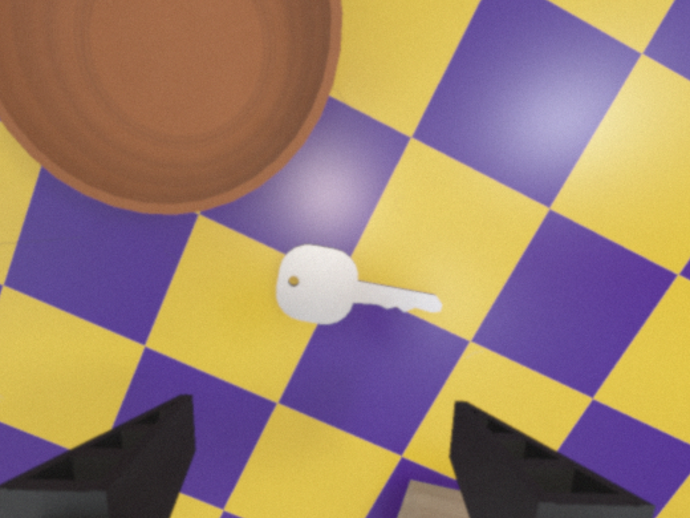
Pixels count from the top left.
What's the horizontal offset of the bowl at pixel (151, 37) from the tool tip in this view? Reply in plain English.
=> Relative to the jaws, the side-to-side position of the bowl at pixel (151, 37) is 2.1 inches to the left.
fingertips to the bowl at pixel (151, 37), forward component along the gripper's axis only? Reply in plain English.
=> Measured along the approach axis, the fingertips are short of the bowl at pixel (151, 37) by 1.4 inches.
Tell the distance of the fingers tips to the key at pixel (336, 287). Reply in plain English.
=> Distance from the claw tips to the key at pixel (336, 287) is estimated at 1.9 inches.
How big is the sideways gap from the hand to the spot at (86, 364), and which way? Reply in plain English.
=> Compared with the fingertips, the spot at (86, 364) sits off to the side by 3.5 inches to the left.
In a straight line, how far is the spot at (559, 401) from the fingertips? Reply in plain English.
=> The distance separating the spot at (559, 401) from the fingertips is 4.0 inches.
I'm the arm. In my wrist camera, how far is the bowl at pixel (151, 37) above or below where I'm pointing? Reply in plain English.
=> To line the gripper up with the bowl at pixel (151, 37) in its own frame, it must move 4.3 inches up.
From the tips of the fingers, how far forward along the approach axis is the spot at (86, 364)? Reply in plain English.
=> Only counting the approach direction, the spot at (86, 364) is forward of the fingertip plane by 1.5 inches.
